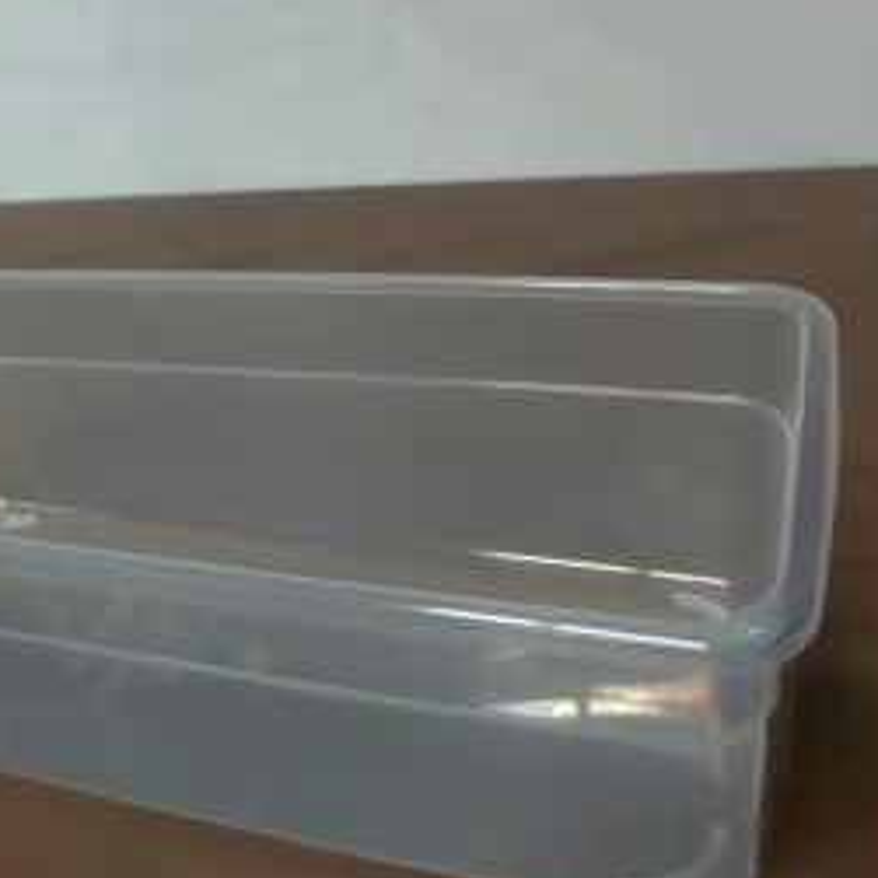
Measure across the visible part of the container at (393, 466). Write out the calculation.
Actual size: about 15.6 cm
Edges: (217, 821), (233, 273)
Apparent size = sqrt((233 - 217)^2 + (821 - 273)^2) = 548 px
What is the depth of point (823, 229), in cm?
51.6
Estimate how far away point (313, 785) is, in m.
0.27
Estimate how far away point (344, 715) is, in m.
0.24
